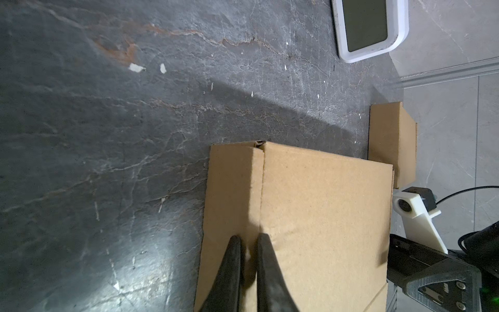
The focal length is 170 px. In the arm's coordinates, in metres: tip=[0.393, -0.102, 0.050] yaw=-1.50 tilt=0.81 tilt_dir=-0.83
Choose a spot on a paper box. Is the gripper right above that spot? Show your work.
Paper box: pixel (323, 216)
Spot straight below the gripper: (218, 228)
Offset right in the image ≈ 0.071 m
Offset up in the image ≈ 0.001 m
Image right, in the arm's axes = (cos(yaw), sin(yaw)) = (cos(-1.50), sin(-1.50)) = (0.071, -0.997)
Image up, in the arm's axes = (-sin(yaw), cos(yaw)) = (0.997, 0.071)
Move = offset right × image right + offset up × image up = 0.071 × (0.071, -0.997) + 0.001 × (0.997, 0.071) = (0.006, -0.071) m
New position = tip + move = (0.393, -0.102) + (0.006, -0.071) = (0.399, -0.173) m
Length of the move = √(0.006² + (-0.071)²) = 0.071 m
Lined up (within 0.02 m)? 0.071 ≥ 0.02, so no
